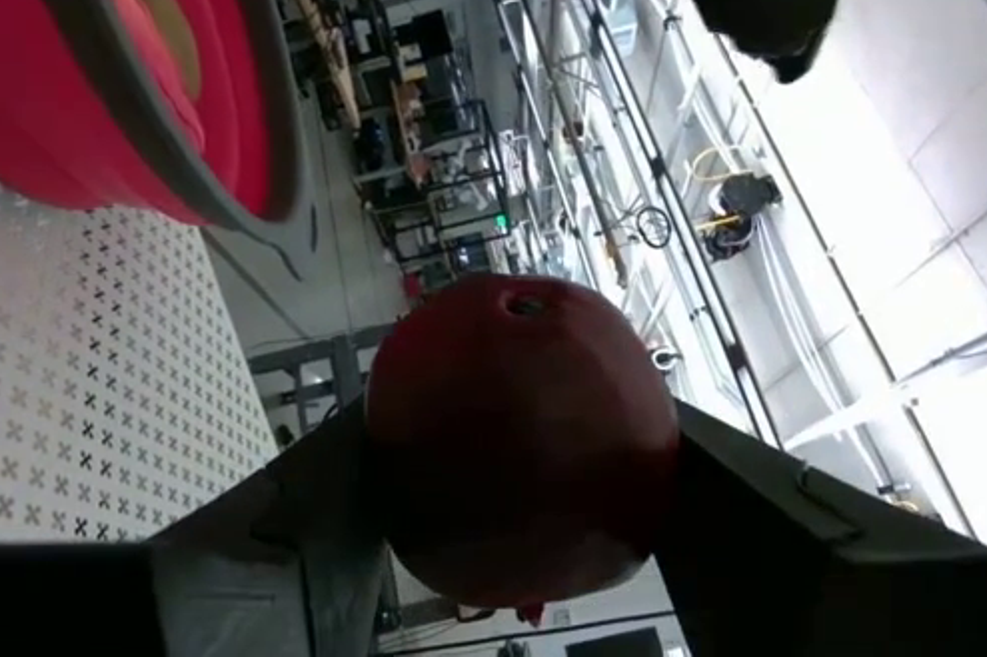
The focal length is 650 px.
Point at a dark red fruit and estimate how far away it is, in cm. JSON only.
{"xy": [524, 418], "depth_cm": 7.6}
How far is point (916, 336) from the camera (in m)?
3.238
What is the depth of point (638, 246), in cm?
473.8
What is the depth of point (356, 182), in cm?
589.9
